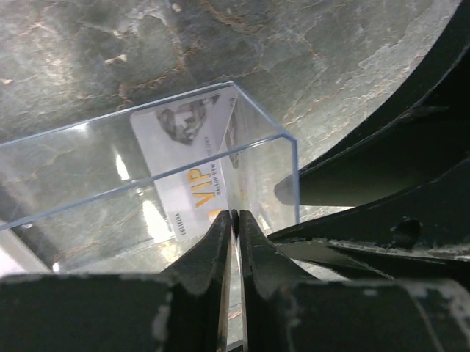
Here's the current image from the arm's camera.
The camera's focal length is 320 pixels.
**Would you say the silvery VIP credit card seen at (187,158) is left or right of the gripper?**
Left.

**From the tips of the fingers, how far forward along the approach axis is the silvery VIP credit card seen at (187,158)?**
About 3.2 centimeters.

